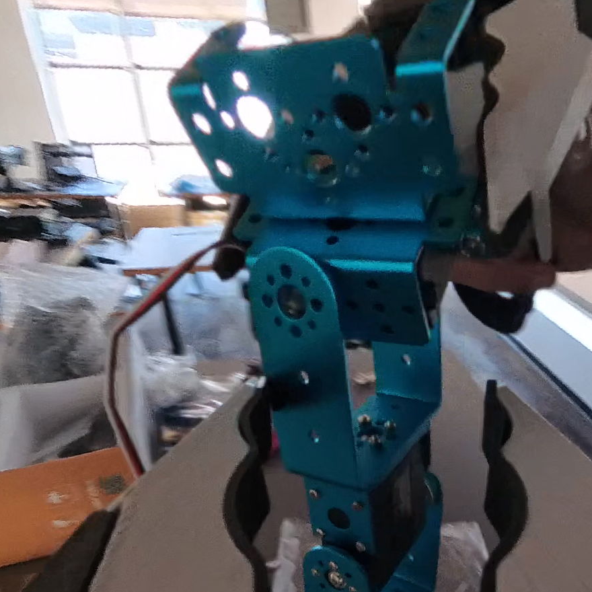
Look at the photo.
Estimate depth: pixel 167,411.
A. 277 mm
B. 600 mm
C. 1296 mm
D. 128 mm
B

Estimate depth: pixel 229,114.
A. 395 mm
B. 123 mm
C. 220 mm
B

Estimate depth: pixel 264,58.
A. 114 mm
B. 76 mm
A

Estimate depth: pixel 447,504.
A. 450 mm
B. 754 mm
A

Estimate depth: pixel 8,449.
A. 700 mm
B. 484 mm
B

